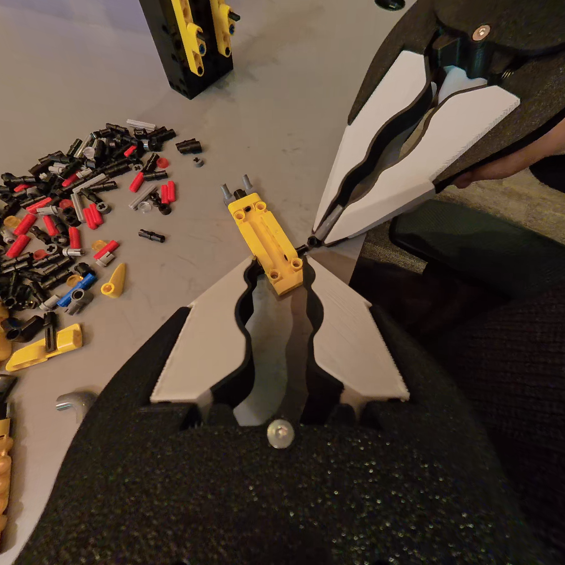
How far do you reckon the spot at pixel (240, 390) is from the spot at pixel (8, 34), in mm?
About 390 millimetres
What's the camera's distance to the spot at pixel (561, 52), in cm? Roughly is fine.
About 9 centimetres
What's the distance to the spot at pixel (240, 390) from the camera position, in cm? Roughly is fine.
About 7 centimetres
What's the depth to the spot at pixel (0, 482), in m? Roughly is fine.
About 0.11 metres
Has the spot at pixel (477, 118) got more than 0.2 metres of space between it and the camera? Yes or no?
No
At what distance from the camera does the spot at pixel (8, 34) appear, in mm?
About 222 millimetres
